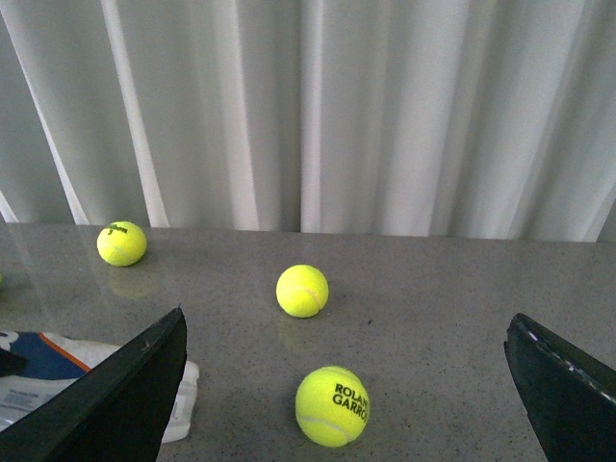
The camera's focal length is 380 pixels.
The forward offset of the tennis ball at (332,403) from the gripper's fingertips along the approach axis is 14 cm.
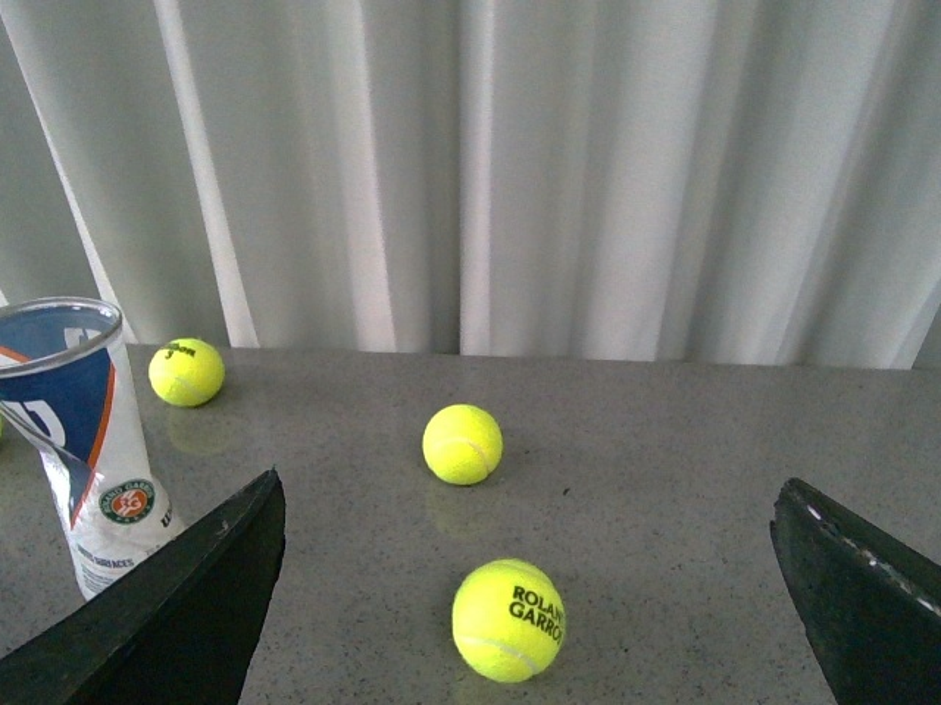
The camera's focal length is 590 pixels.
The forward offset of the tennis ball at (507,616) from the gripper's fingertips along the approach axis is 14 cm.
